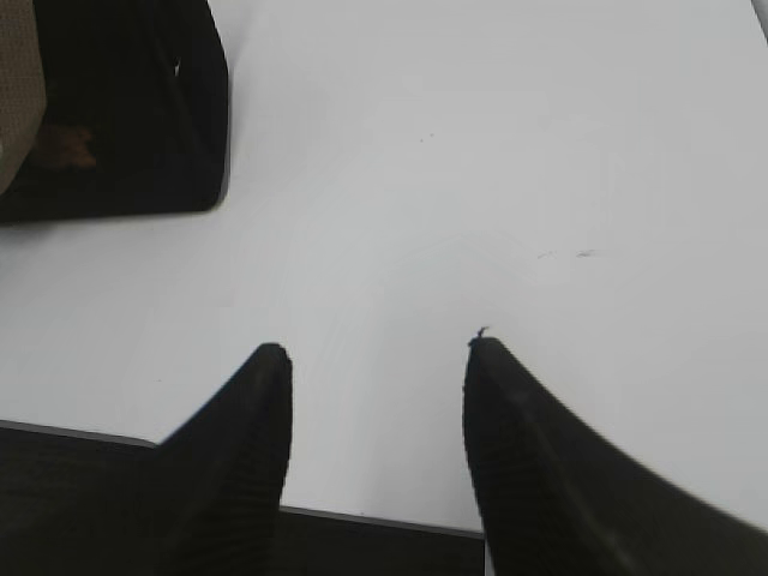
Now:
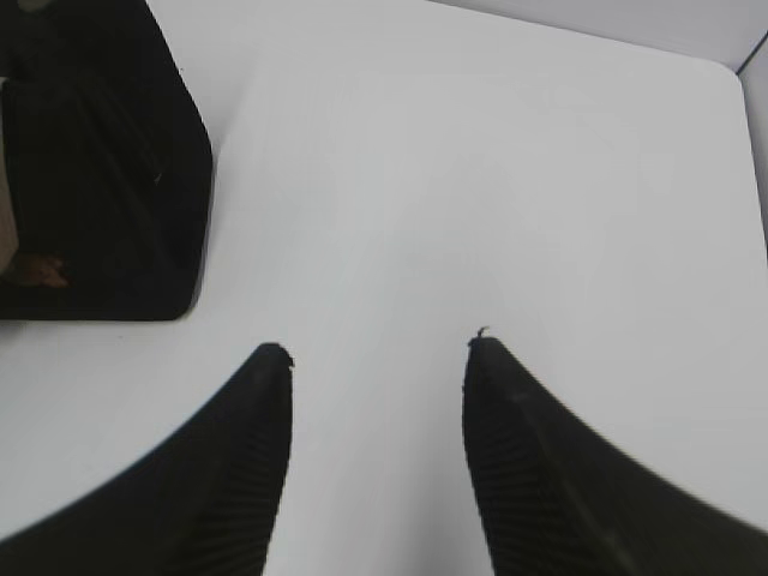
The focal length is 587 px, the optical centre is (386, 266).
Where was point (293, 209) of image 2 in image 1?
[313, 113]
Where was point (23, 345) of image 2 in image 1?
[51, 246]
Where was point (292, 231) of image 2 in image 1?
[314, 132]
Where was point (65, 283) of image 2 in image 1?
[92, 166]
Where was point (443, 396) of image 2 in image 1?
[484, 267]
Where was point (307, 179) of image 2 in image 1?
[325, 87]
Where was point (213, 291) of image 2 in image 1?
[239, 188]
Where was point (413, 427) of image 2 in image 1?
[456, 296]
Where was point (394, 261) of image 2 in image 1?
[419, 151]
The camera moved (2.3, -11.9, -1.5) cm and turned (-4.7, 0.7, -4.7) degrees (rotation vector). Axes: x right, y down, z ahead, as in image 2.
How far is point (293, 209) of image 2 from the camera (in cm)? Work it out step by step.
Same point in image 1: (313, 113)
Lens distortion: small
Without the rotation = (313, 113) rotated by (4.7, -0.7, 4.7) degrees = (319, 54)
Disparity in y = 54 - 209 = -155 px
Pixels from centre = 54 - 266 = -212 px
Depth = (focal length * move down - pixels from centre * move ahead) / disparity = (587 * (-11.9) - (-212) * (-1.5)) / (-155) = (-6985.3 - 318) / (-155) = -7303.3 / (-155) = 47.1 cm
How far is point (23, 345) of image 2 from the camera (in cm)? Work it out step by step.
Same point in image 1: (51, 246)
Lens distortion: small
Without the rotation = (51, 246) rotated by (4.7, -0.7, 4.7) degrees = (43, 169)
Disparity in y = 169 - 345 = -176 px
Pixels from centre = 169 - 266 = -97 px
Depth = (focal length * move down - pixels from centre * move ahead) / disparity = (587 * (-11.9) - (-97) * (-1.5)) / (-176) = (-6985.3 - 145.5) / (-176) = -7130.8 / (-176) = 40.5 cm
